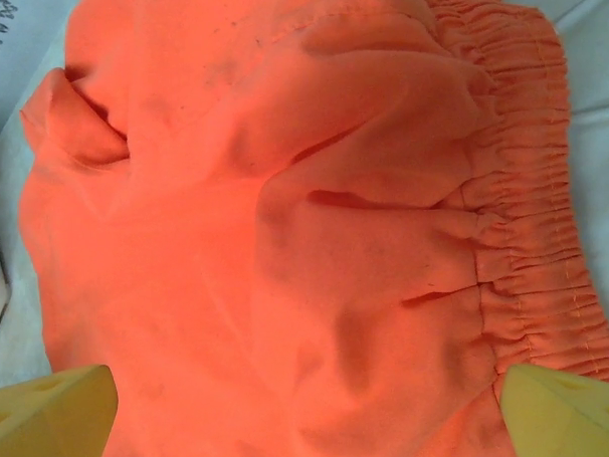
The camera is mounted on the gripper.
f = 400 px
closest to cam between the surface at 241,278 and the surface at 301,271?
The surface at 301,271 is closest.
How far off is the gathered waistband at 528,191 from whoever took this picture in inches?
That's 5 inches.
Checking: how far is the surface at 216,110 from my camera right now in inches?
It's about 7 inches away.
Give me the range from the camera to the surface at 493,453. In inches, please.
Looks like 5 inches.
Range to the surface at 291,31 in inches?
Around 5 inches.
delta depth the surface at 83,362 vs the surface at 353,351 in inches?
10 inches more distance.
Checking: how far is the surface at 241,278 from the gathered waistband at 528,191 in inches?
Roughly 7 inches in a straight line.
